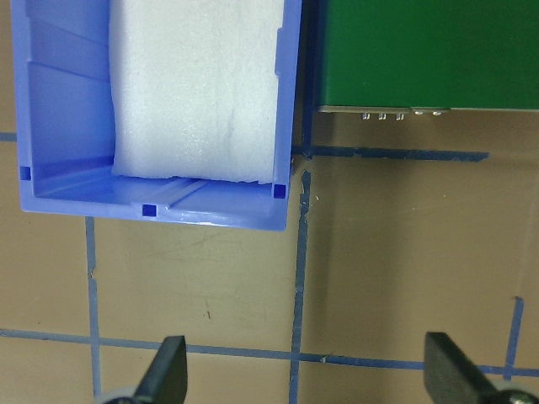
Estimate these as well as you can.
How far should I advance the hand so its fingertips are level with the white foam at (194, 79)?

~0.239 metres

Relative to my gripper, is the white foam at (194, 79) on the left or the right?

left

